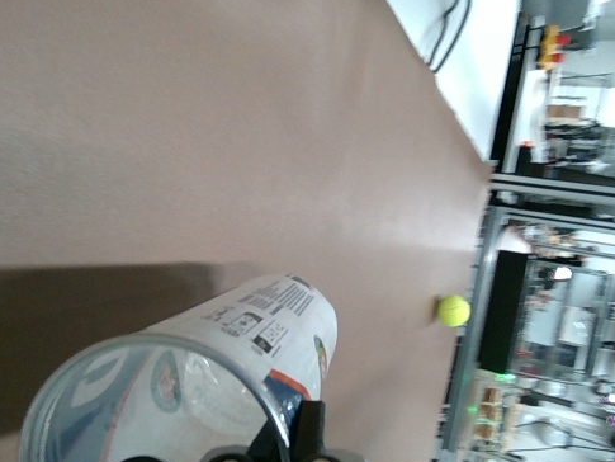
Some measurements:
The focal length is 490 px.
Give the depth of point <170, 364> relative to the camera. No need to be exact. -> 21 cm
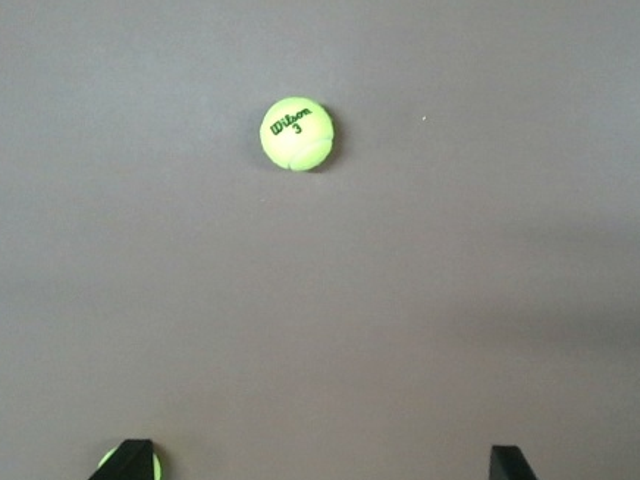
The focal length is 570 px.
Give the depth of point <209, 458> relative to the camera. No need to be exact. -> 65 cm
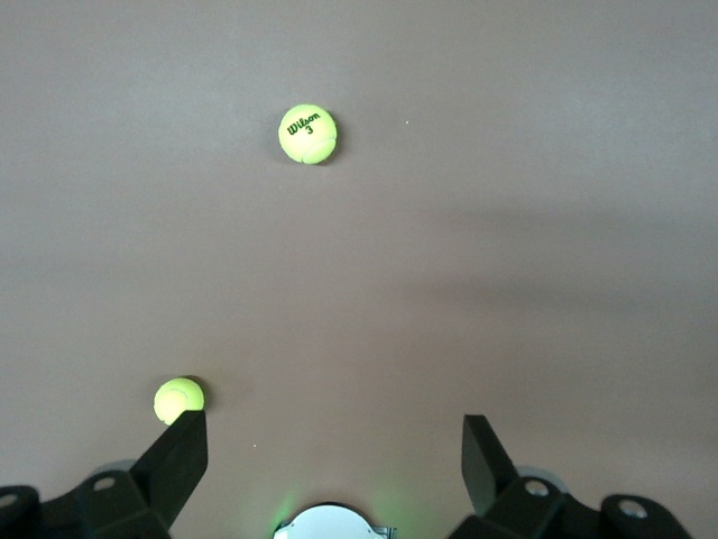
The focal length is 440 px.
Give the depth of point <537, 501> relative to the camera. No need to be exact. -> 10 cm
